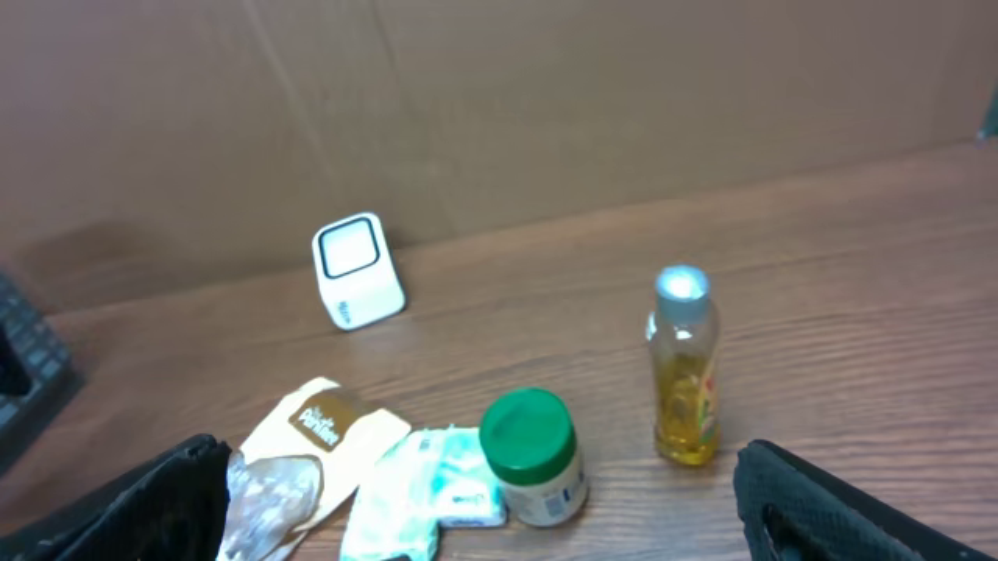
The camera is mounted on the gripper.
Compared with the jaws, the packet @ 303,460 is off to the left.
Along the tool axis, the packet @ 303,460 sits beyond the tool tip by 0.258 m.
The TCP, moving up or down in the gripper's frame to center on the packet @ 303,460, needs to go 0.253 m down.
